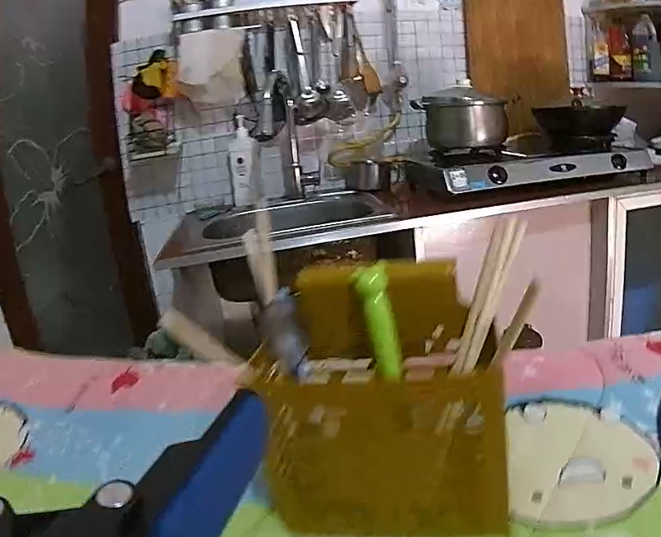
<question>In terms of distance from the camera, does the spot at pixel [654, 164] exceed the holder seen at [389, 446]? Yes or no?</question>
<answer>yes</answer>
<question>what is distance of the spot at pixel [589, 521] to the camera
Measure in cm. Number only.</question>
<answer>26.4</answer>
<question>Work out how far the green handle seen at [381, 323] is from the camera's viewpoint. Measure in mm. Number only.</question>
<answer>312</answer>
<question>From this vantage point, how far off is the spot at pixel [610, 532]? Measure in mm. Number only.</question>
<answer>249</answer>
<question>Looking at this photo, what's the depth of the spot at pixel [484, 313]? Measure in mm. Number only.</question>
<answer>308</answer>
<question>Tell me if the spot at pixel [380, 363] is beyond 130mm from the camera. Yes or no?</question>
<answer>yes</answer>
